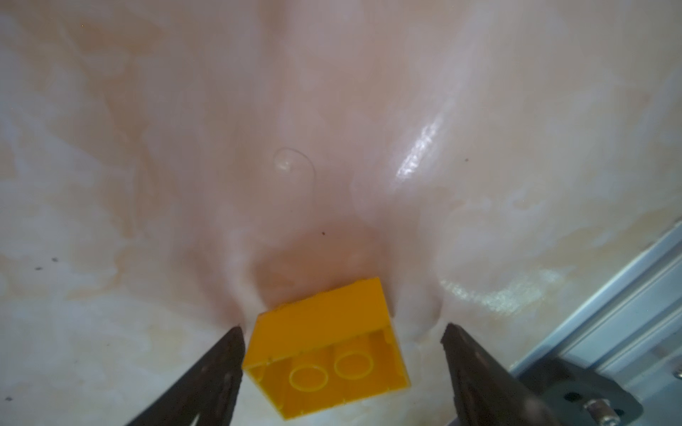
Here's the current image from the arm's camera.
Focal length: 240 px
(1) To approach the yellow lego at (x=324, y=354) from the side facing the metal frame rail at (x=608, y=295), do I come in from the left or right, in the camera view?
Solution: Right.
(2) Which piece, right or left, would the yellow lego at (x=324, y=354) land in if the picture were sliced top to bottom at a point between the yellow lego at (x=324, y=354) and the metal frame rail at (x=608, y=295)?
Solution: Left.
